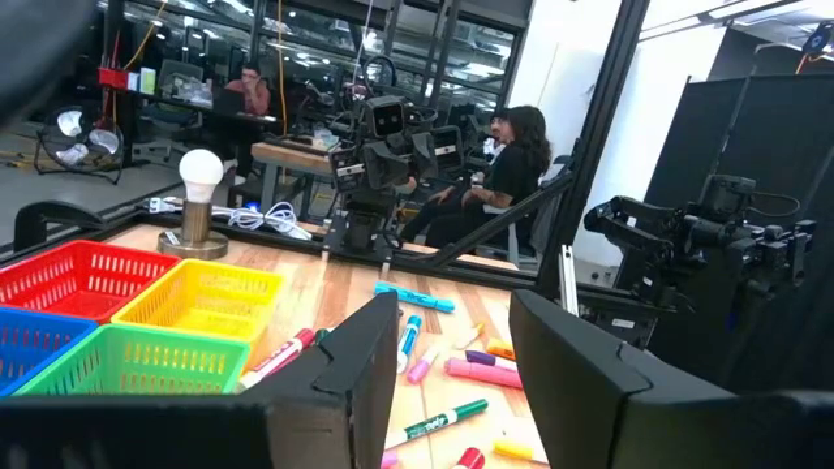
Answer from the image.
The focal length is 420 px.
### How far from the camera would you say the marker at <467, 411> is? Answer in metres. Tell me briefly.
Estimated at 0.406 m.

### Estimate the vertical offset, in the gripper frame, from the end-effector axis to the marker at <467, 411>. Answer in metres. Tell me briefly.
0.240 m down relative to the gripper axis.

### If the end effector should aim straight at the blue basket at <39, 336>, what in-plane move is needed? Answer in metres. Tell me briefly.
About 0.301 m left and 0.124 m down.

### The marker at <467, 411>, relative to the gripper: left side or right side? Tell me briefly.
Going by the photo, right.

